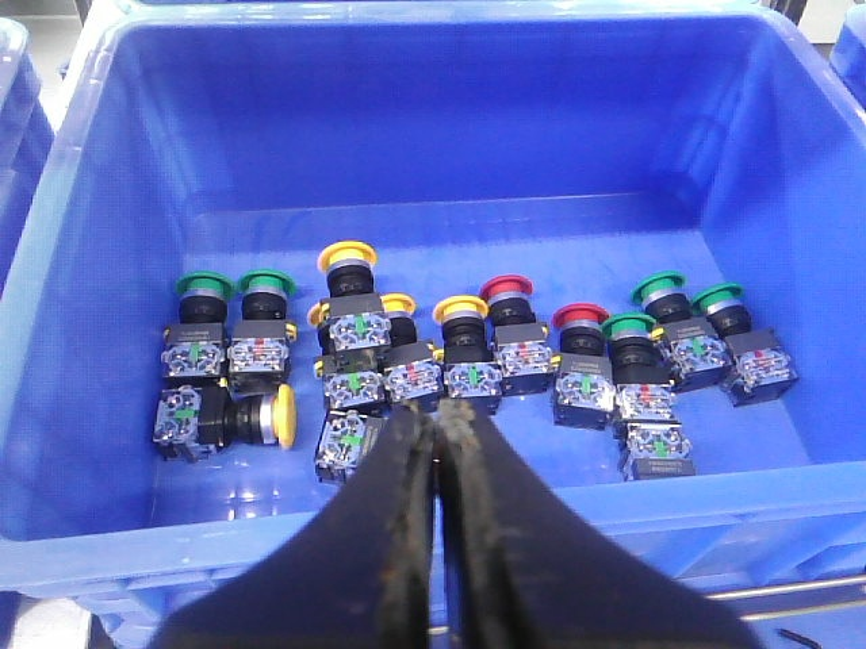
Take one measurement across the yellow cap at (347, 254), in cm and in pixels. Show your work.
True span ≈ 3.6 cm
Edges: (319, 259), (373, 250)
Apparent span = √((373 − 319)² + (259 − 250)²) = 55 px
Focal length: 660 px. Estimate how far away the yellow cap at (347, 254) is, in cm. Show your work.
Depth = focal length × true span ÷ apparent span = 660 × 3.6 ÷ 55 = 43.2 cm
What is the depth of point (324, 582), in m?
0.066
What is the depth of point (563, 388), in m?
0.410
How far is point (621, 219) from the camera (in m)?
0.536
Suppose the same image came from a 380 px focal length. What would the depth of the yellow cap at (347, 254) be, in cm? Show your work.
Depth = focal length × true span ÷ apparent span = 380 × 3.6 ÷ 55 = 24.9 cm
